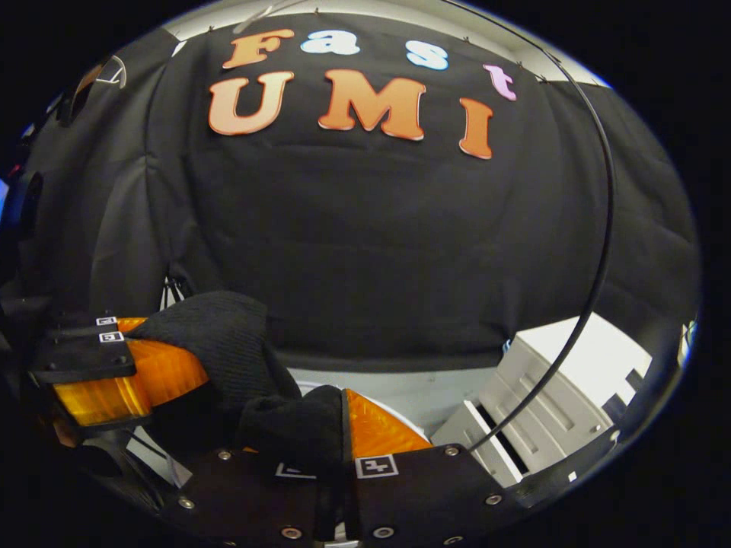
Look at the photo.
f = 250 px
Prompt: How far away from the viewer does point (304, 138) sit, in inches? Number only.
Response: 28.6

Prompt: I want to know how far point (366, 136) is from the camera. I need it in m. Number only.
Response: 0.760

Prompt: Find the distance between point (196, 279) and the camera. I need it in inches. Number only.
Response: 33.0

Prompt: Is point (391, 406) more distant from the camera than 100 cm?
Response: no

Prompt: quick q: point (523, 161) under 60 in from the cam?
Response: yes

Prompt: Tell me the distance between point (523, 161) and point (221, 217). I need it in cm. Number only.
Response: 135.4

